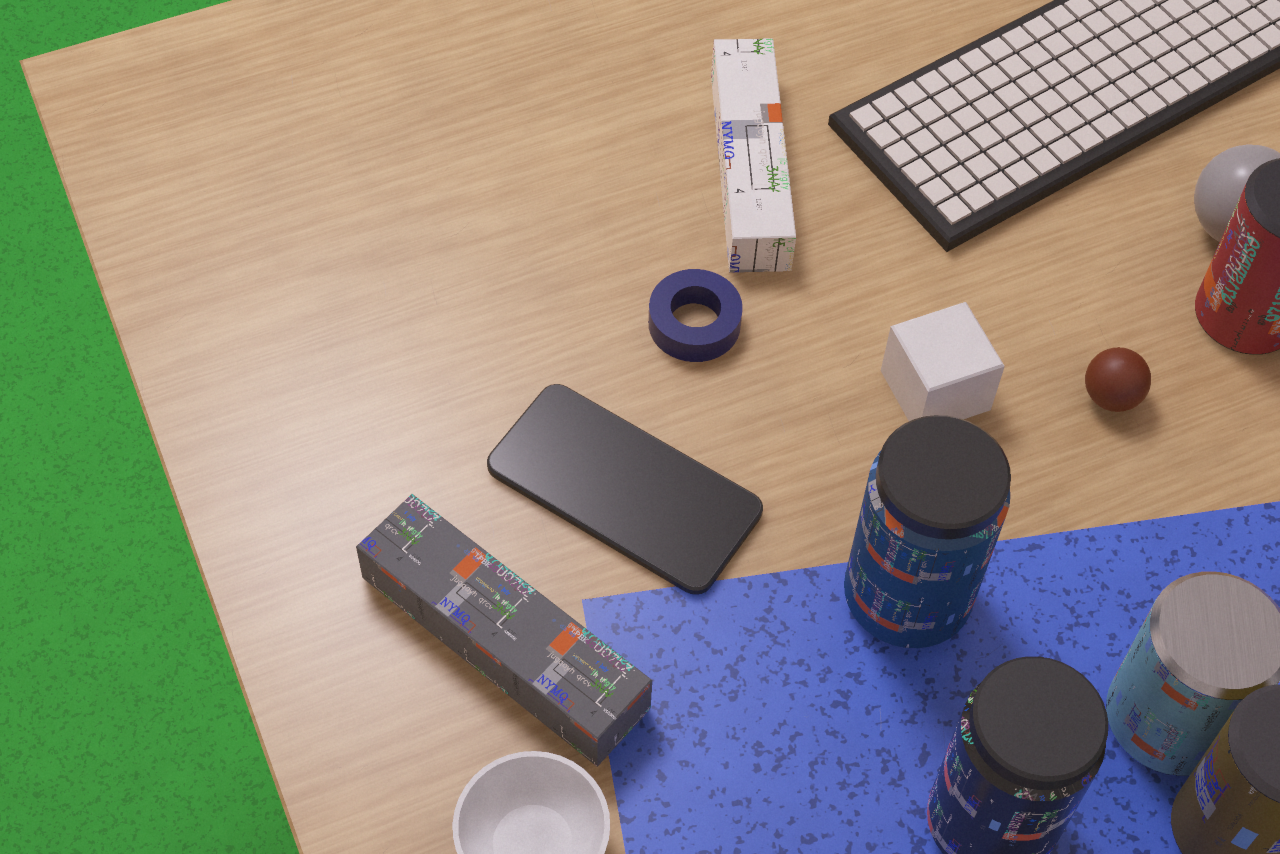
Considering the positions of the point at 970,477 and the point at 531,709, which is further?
the point at 531,709

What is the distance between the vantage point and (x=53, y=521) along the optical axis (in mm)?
2178

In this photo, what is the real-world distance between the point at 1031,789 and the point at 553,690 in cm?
26.5

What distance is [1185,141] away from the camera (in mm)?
1335

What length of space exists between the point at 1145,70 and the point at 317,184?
0.57 meters

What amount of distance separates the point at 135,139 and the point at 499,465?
363mm

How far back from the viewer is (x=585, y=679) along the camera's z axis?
1.07 metres

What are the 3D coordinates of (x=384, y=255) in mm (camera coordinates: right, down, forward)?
(-166, -111, 1268)

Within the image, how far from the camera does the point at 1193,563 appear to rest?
1.16 meters

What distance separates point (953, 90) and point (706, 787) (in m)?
0.53

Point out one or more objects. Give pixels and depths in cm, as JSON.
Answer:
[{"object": "box", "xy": [752, 156], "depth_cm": 127.1}, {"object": "block", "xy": [942, 365], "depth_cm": 116.9}]

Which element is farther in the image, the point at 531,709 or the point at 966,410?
the point at 966,410

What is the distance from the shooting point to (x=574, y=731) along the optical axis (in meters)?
1.07

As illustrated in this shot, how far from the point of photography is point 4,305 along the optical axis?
233.3 centimetres

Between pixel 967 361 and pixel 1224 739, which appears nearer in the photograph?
pixel 1224 739

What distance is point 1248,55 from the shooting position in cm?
135.6

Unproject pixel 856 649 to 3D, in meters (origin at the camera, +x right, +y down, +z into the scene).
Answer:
(0.125, 0.128, 1.124)

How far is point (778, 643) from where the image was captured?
1.12 m
